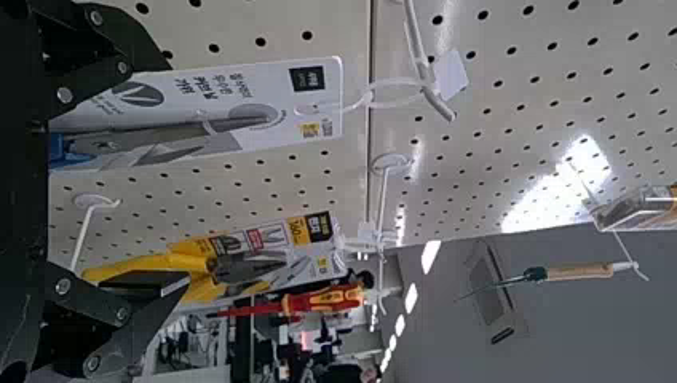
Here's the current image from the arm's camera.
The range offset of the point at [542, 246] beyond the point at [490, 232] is 72.2 inches.
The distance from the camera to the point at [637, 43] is 9.7 inches.
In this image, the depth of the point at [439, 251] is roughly 144.2 inches.
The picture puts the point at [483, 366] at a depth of 110.3 inches.
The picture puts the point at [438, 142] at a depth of 12.4 inches.
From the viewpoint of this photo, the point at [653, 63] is 10.4 inches away.
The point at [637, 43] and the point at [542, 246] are 96.1 inches apart.
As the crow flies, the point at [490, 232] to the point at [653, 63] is 11.3 inches.
